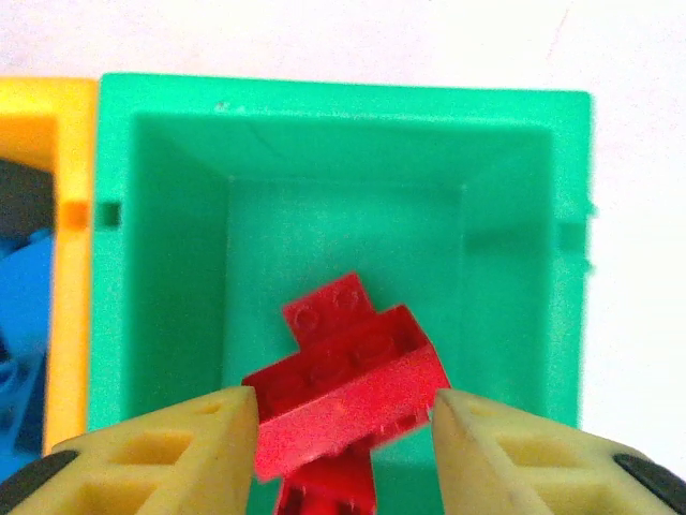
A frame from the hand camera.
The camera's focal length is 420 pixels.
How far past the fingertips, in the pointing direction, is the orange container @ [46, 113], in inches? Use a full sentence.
Moving straight along its axis, the tool tip reaches the level of the orange container @ [46, 113] after 1.6 inches.
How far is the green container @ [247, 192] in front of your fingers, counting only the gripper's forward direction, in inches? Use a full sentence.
Ignoring sideways offset, the green container @ [247, 192] is ahead of the fingertips along the gripper's pointing direction by 3.9 inches.
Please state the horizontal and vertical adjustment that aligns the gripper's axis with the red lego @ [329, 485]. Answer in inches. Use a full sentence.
Move the gripper 0.2 inches to the left and 2.2 inches down.
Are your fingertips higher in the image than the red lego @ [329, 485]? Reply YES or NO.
YES.
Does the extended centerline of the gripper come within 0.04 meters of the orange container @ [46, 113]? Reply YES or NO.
NO
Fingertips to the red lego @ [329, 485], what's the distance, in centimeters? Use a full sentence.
From the end effector fingertips to the red lego @ [329, 485] it is 5.8 centimeters.
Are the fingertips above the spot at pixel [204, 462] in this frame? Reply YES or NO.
YES.
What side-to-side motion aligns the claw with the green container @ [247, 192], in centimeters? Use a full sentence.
Measured left/right from the fingertips, the green container @ [247, 192] sits 4.1 centimeters to the left.
